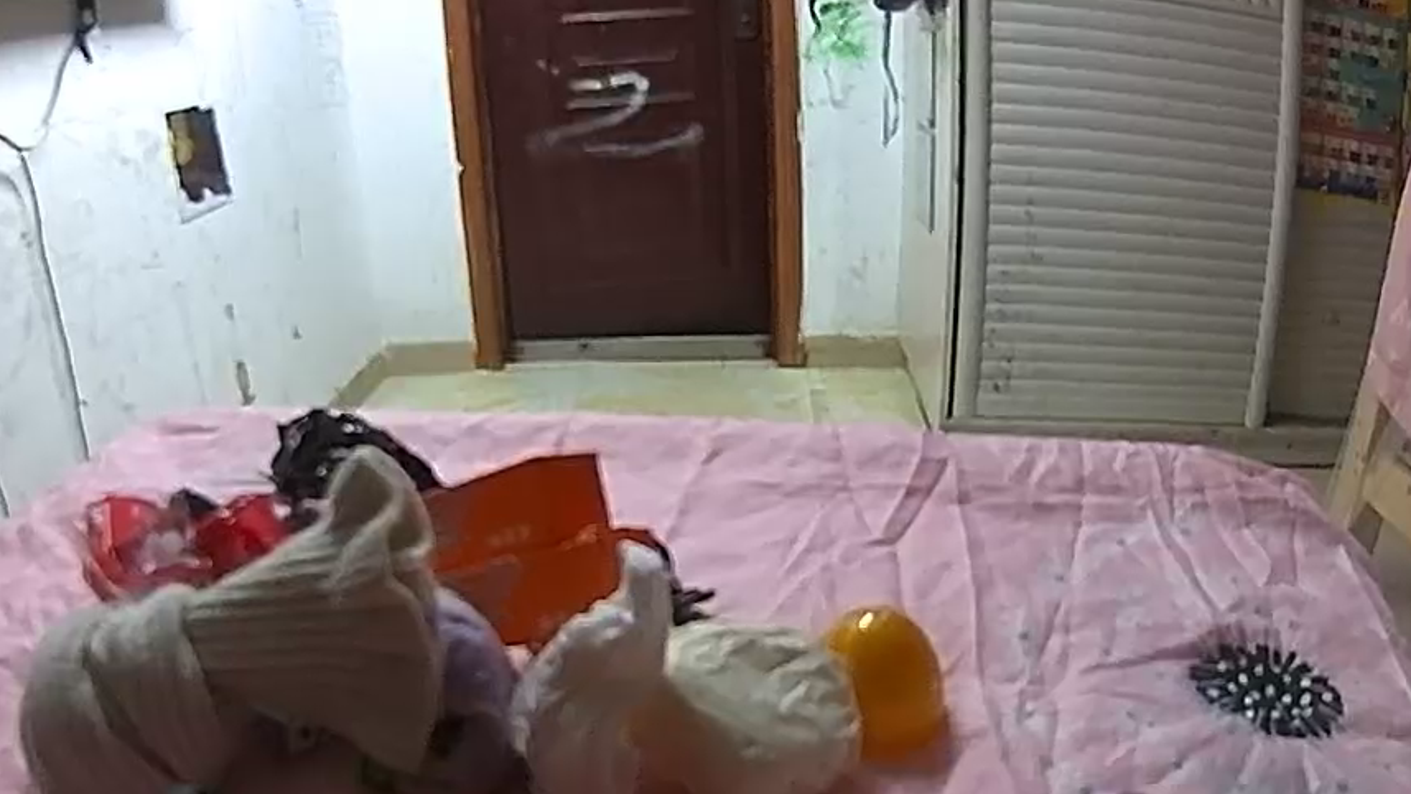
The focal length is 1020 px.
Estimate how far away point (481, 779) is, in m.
0.242
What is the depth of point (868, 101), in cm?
237.4
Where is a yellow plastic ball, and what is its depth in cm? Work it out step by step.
Pixel: (893, 663)
Opposite edges: (866, 608), (915, 749)
Apparent size = √((915 − 866)² + (749 − 608)²) = 149 px
True size ≈ 4.1 cm
Distance from the camera = focal length × true size / apparent size = 1020 × 4.1 / 149 = 28.1 cm
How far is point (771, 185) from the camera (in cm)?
252.5
